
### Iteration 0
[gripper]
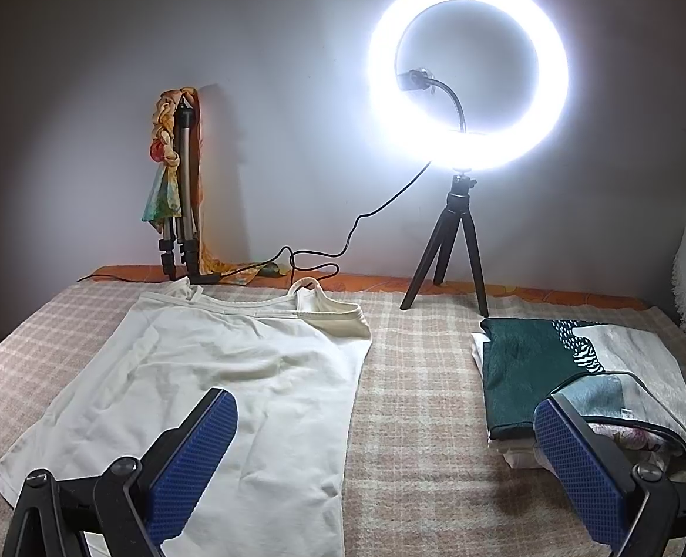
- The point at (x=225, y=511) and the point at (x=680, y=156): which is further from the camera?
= point at (x=680, y=156)
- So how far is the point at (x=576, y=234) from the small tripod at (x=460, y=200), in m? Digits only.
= 0.280
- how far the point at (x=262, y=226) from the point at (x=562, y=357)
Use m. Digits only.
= 0.511
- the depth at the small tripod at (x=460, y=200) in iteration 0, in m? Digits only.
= 0.477
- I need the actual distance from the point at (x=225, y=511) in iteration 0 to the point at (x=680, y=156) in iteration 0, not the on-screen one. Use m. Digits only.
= 0.904

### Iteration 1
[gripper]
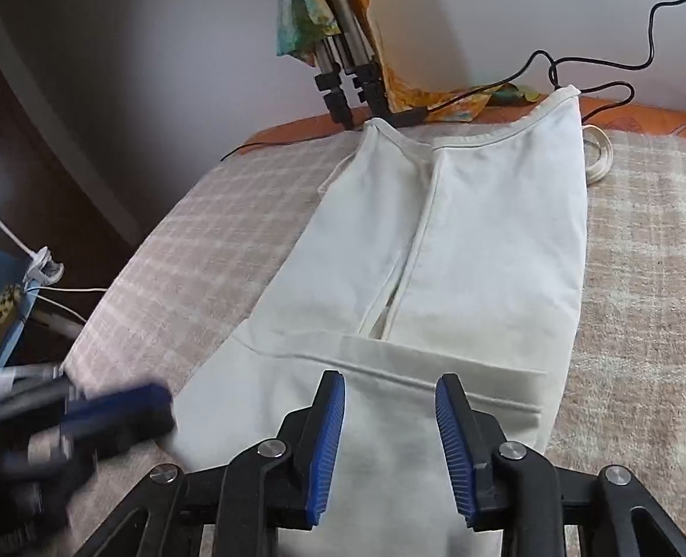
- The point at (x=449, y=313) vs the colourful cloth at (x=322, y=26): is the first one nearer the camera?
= Yes

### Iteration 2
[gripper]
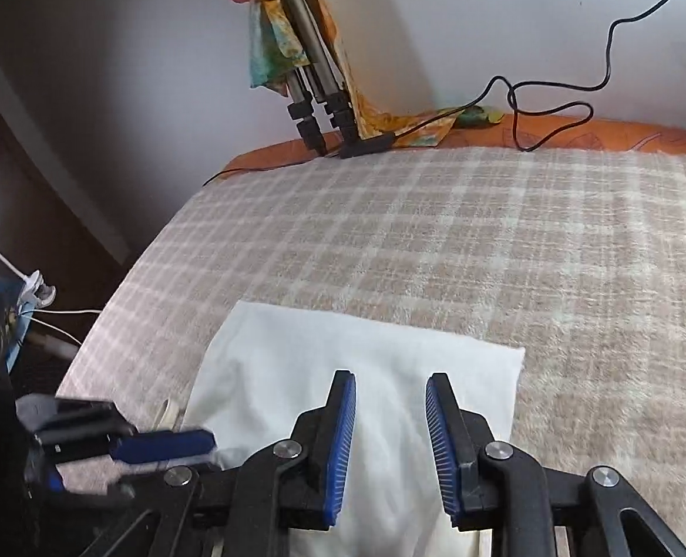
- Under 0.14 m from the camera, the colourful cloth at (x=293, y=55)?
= No
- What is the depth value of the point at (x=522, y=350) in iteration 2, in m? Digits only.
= 0.169
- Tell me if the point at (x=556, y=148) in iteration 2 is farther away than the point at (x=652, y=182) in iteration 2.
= Yes

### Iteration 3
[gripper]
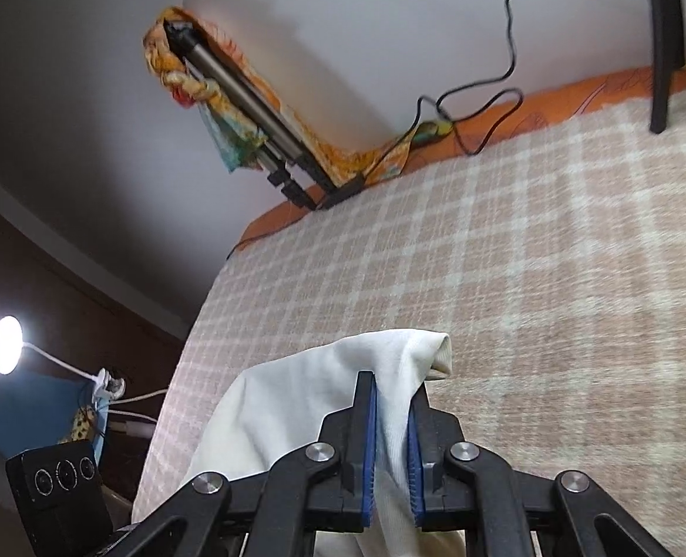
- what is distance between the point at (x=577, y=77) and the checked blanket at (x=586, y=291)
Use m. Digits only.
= 0.243
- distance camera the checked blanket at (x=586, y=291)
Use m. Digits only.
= 0.165
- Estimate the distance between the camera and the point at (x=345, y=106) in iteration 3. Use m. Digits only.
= 0.400
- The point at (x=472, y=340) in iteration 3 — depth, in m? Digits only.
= 0.204
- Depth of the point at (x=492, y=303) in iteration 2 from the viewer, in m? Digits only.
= 0.196
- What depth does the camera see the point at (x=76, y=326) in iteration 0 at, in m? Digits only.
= 0.458
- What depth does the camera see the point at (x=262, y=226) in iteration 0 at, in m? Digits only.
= 0.624
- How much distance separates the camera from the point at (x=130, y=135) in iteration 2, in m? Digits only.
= 0.733
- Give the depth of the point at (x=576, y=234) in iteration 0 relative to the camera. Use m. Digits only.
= 0.563
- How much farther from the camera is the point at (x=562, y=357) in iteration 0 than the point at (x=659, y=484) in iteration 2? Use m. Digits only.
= 0.253
